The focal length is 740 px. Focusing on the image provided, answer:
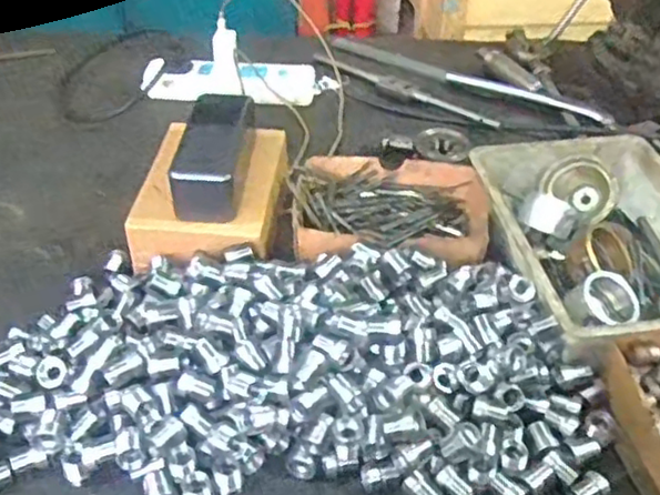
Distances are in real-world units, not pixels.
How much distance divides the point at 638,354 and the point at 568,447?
0.292ft

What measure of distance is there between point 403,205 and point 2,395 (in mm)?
377

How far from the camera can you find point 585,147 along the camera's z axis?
697 mm

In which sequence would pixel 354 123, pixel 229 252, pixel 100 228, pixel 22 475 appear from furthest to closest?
pixel 354 123 > pixel 100 228 > pixel 229 252 > pixel 22 475

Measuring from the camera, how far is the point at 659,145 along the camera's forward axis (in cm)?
83.2

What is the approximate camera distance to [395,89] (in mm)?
910

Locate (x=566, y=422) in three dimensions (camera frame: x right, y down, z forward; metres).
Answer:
(0.167, 0.124, 0.526)

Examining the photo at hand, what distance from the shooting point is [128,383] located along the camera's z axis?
506 millimetres

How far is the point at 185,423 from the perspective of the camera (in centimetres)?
49.2

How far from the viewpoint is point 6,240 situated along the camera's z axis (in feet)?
2.260

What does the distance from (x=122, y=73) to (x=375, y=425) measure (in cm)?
65.9

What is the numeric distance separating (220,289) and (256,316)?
0.042 m

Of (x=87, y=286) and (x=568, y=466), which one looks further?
(x=87, y=286)

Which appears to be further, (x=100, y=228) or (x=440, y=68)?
(x=440, y=68)

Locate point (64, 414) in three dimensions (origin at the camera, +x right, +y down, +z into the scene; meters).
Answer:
(-0.181, 0.114, 0.501)

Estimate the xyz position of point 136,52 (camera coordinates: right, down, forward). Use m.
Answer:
(-0.264, -0.266, 1.006)

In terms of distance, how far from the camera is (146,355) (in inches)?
20.17

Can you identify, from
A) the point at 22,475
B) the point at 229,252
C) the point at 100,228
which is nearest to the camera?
the point at 22,475

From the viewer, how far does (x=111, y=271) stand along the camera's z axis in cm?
64.3

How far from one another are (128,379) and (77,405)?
0.130 ft

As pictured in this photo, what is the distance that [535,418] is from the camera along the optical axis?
0.533m

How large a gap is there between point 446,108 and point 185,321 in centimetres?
47.4

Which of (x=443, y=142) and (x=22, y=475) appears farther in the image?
(x=443, y=142)
